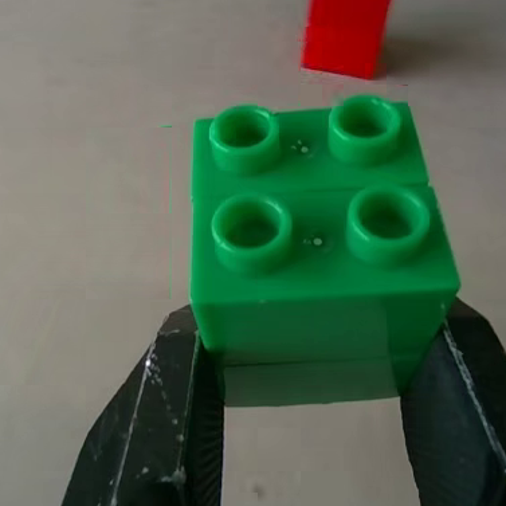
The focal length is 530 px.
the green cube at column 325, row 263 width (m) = 0.034
